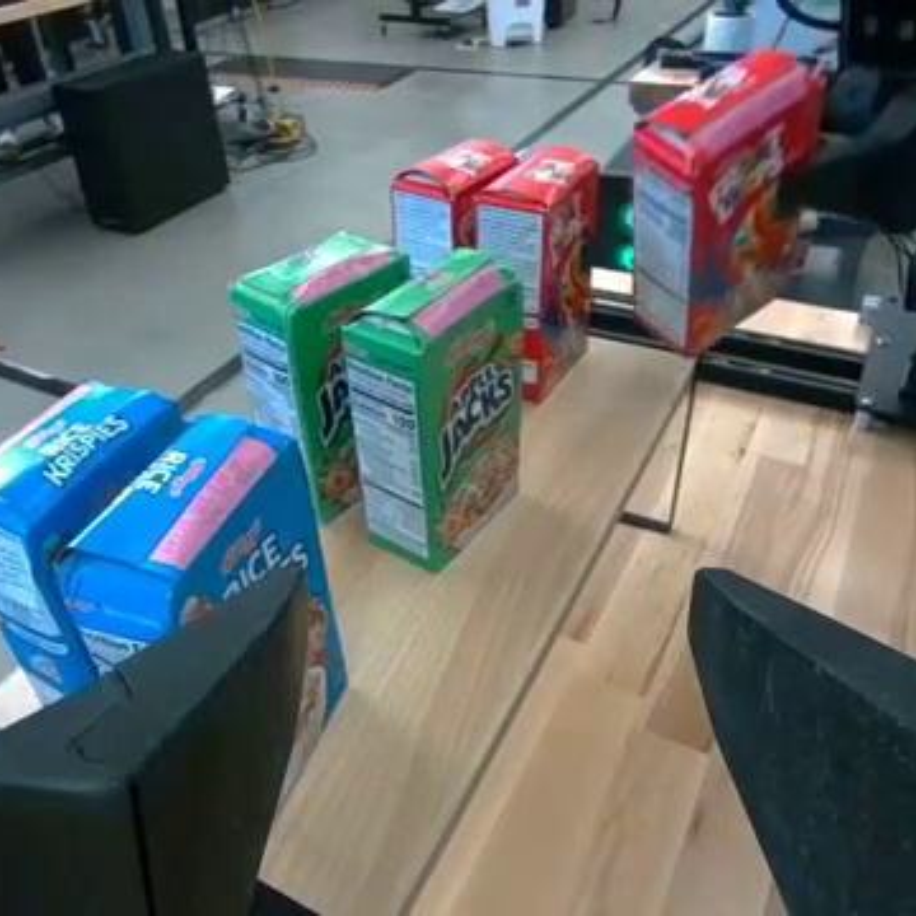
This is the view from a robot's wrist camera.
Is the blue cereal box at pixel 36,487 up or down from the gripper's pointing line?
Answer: Down
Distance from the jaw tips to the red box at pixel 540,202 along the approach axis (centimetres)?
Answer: About 33.6cm
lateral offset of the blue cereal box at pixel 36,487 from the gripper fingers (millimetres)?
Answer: Left by 129mm
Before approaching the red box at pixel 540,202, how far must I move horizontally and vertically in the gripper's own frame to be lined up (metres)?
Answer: Right by 0.041m, up by 0.038m
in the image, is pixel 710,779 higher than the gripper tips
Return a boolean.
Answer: False
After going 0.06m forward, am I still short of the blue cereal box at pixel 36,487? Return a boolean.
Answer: True
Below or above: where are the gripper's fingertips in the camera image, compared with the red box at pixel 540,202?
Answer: Below
